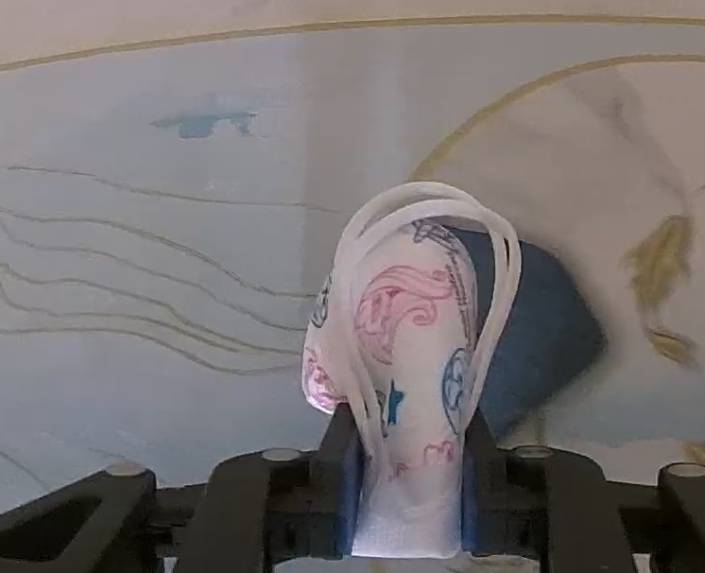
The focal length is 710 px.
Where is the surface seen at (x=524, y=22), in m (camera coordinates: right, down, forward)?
(0.064, -0.100, 0.249)

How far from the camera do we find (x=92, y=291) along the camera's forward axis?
210 mm

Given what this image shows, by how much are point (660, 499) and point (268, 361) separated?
4.93 inches

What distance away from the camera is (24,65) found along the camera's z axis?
25.8cm

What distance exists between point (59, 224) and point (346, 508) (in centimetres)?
16.5

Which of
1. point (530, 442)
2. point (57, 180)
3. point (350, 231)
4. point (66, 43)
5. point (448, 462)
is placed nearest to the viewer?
point (448, 462)

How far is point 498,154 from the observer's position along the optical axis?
0.730 feet

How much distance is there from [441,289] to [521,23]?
0.527ft

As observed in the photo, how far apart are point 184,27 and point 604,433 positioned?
0.210 metres

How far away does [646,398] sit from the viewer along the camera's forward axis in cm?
18.3

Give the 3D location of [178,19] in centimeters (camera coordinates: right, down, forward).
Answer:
(-7.1, -10.5, 26.2)

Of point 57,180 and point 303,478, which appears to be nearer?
point 303,478

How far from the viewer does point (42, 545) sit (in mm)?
80

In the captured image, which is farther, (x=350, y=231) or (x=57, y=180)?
(x=57, y=180)

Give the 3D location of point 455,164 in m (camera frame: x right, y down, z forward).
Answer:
(0.033, -0.039, 0.221)

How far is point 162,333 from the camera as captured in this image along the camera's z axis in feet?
0.664

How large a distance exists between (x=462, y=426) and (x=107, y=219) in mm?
147

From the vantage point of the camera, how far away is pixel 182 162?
0.752ft

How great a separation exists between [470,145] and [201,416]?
0.392 feet

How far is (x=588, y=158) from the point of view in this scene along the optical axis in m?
0.220

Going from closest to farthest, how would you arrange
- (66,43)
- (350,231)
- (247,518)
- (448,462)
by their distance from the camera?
(247,518), (448,462), (350,231), (66,43)

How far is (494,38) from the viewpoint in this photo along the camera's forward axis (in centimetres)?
24.6

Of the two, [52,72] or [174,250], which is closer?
[174,250]
